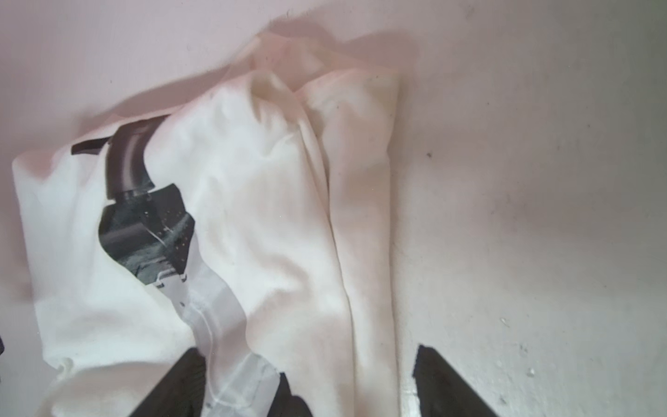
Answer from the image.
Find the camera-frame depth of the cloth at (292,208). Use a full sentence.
From the viewpoint of this photo, the cloth at (292,208) is 14.7 centimetres away.
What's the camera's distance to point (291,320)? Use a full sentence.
Looking through the camera, point (291,320) is about 15.5 centimetres away.
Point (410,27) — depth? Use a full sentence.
As far as I can tell, point (410,27) is 14.6 centimetres from the camera.
